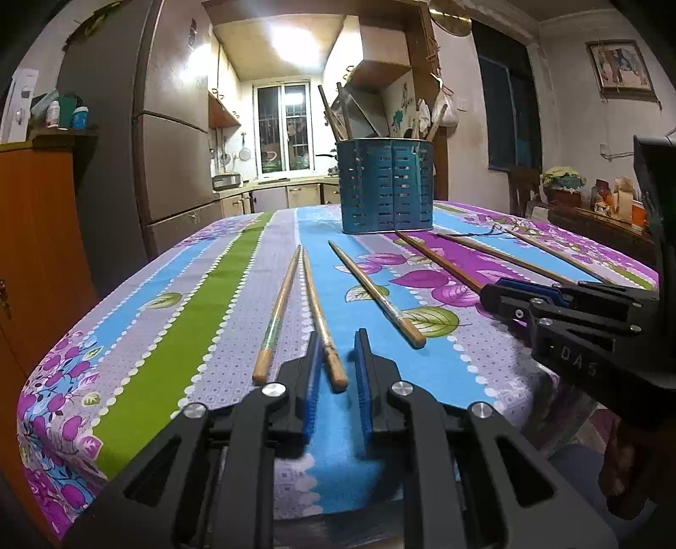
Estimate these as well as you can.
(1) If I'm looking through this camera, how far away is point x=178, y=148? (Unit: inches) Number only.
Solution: 28.3
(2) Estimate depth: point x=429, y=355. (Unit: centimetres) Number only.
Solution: 12.2
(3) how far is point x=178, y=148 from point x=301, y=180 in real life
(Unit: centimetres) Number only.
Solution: 229.5
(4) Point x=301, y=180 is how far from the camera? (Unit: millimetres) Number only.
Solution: 2901
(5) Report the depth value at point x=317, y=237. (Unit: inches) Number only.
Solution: 14.6
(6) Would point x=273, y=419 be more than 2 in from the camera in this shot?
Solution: Yes.
